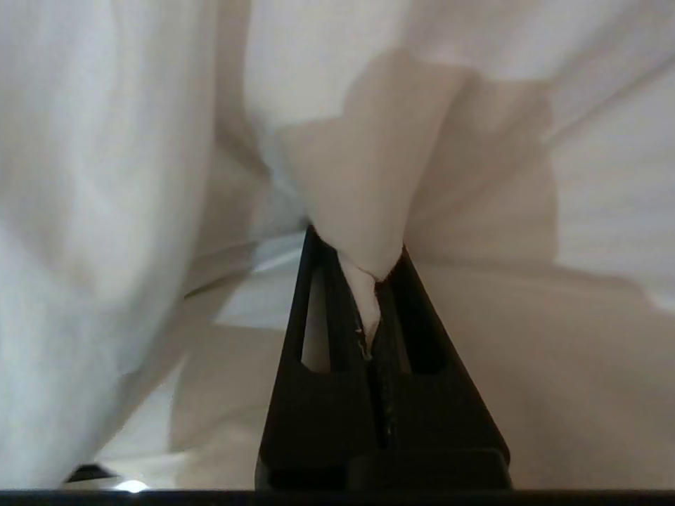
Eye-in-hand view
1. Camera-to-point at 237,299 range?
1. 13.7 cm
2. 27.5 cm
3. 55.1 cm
1.
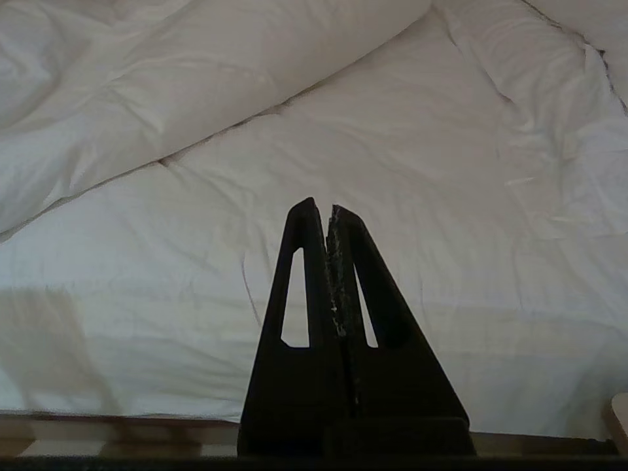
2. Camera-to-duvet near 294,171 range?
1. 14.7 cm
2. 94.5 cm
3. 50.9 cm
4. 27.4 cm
3.
